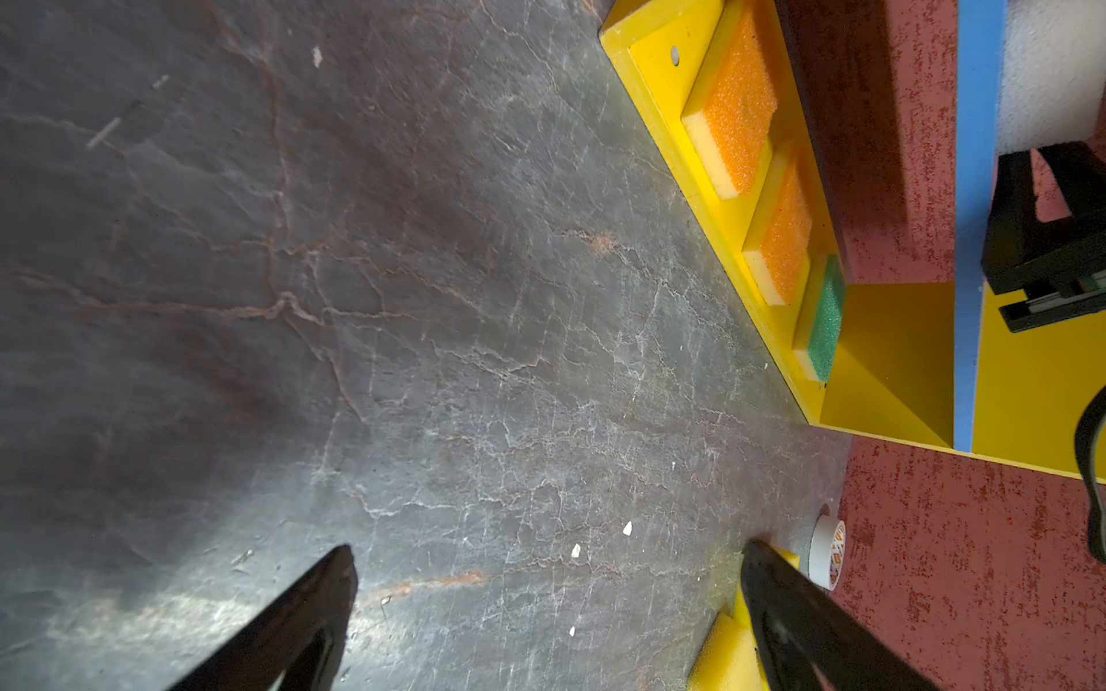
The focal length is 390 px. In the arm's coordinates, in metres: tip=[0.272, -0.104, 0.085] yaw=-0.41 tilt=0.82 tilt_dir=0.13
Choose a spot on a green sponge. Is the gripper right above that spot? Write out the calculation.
Green sponge: pixel (824, 300)
Spot straight below the gripper: (409, 472)
Gap right in the image: about 0.431 m
Gap up in the image: about 0.067 m
Image right, in the arm's axes = (cos(yaw), sin(yaw)) = (cos(-0.41), sin(-0.41)) = (0.917, -0.399)
Image up, in the arm's axes = (-sin(yaw), cos(yaw)) = (0.399, 0.917)
Move = gap right * image right + gap up * image up = 0.431 * (0.917, -0.399) + 0.067 * (0.399, 0.917) = (0.422, -0.111) m
Goal = tip + move = (0.272, -0.104) + (0.422, -0.111) = (0.694, -0.215) m
Length of the move = sqrt(0.422^2 + (-0.111)^2) = 0.436 m
Lined up (within 0.02 m)? 0.436 >= 0.02, so no
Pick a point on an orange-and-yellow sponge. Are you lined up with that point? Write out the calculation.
Orange-and-yellow sponge: pixel (781, 224)
Spot straight below the gripper: (409, 472)
Gap right in the image: about 0.290 m
Gap up in the image: about 0.122 m
Image right, in the arm's axes = (cos(yaw), sin(yaw)) = (cos(-0.41), sin(-0.41)) = (0.917, -0.399)
Image up, in the arm's axes = (-sin(yaw), cos(yaw)) = (0.399, 0.917)
Move = gap right * image right + gap up * image up = 0.290 * (0.917, -0.399) + 0.122 * (0.399, 0.917) = (0.315, -0.004) m
Goal = tip + move = (0.272, -0.104) + (0.315, -0.004) = (0.587, -0.108) m
Length of the move = sqrt(0.315^2 + (-0.004)^2) = 0.315 m
Lined up (within 0.02 m)? 0.315 >= 0.02, so no
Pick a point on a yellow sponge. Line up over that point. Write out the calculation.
Yellow sponge: pixel (731, 102)
Spot straight below the gripper: (409, 472)
Gap right in the image: about 0.193 m
Gap up in the image: about 0.178 m
Image right, in the arm's axes = (cos(yaw), sin(yaw)) = (cos(-0.41), sin(-0.41)) = (0.917, -0.399)
Image up, in the arm's axes = (-sin(yaw), cos(yaw)) = (0.399, 0.917)
Move = gap right * image right + gap up * image up = 0.193 * (0.917, -0.399) + 0.178 * (0.399, 0.917) = (0.248, 0.086) m
Goal = tip + move = (0.272, -0.104) + (0.248, 0.086) = (0.520, -0.018) m
Length of the move = sqrt(0.248^2 + 0.086^2) = 0.262 m
Already lined up (within 0.02 m)? 0.262 >= 0.02, so no
